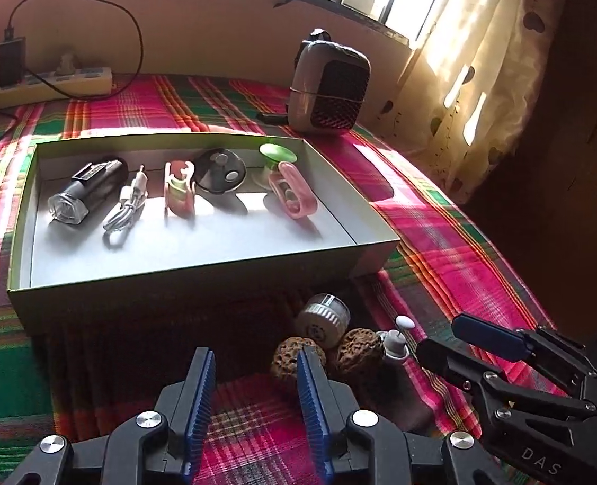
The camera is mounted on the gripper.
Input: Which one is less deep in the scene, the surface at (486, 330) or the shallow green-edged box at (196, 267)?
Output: The shallow green-edged box at (196, 267).
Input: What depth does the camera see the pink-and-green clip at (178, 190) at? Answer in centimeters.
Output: 21.7 centimeters.
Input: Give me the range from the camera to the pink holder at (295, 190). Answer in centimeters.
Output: 25.6 centimeters.
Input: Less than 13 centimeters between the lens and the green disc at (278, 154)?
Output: No.
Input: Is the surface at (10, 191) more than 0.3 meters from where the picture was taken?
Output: No.
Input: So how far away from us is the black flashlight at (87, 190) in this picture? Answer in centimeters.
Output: 18.1 centimeters.
